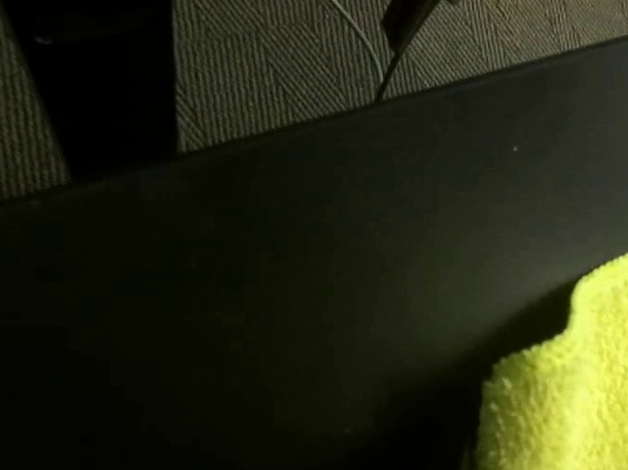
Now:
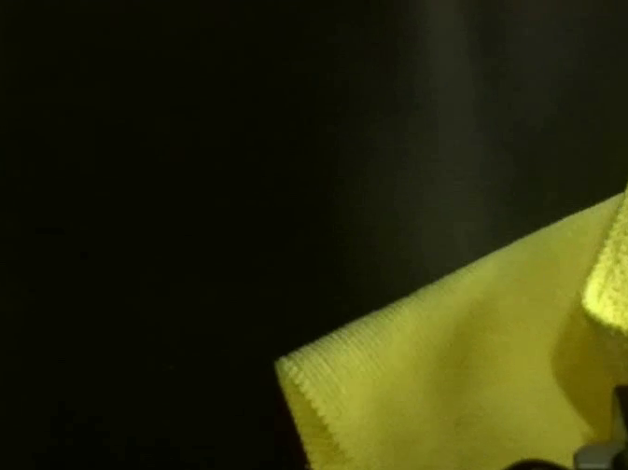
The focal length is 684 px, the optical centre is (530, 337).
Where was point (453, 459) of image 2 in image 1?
out of view
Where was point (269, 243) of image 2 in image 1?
out of view
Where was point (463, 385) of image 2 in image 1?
out of view
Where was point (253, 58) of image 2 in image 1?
out of view
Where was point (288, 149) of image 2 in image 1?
out of view
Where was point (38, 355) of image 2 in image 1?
out of view
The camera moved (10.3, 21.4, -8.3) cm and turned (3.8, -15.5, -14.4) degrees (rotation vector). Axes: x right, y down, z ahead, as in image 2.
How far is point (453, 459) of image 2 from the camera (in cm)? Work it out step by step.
Same point in image 1: out of view, so can't triangulate
Depth ≈ 20.8 cm
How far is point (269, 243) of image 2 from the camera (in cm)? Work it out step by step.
Same point in image 1: out of view, so can't triangulate
Depth ≈ 22.5 cm
